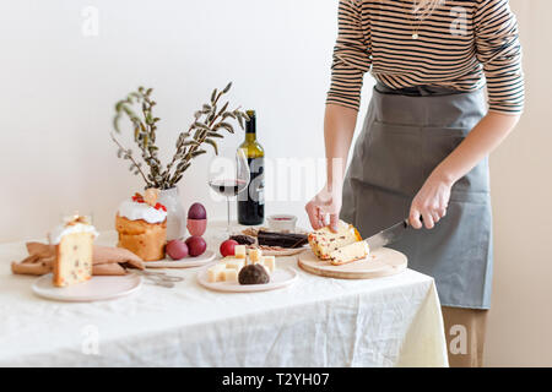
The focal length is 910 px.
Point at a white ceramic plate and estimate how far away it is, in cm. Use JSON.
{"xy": [88, 288], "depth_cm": 191.5}
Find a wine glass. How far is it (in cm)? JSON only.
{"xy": [230, 180], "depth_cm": 228.8}
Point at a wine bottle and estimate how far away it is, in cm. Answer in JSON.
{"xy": [256, 178], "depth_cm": 251.6}
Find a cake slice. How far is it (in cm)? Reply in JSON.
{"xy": [72, 252], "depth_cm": 192.3}
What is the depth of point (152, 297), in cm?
191.2
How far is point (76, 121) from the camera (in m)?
2.456
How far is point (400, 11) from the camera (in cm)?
228.3
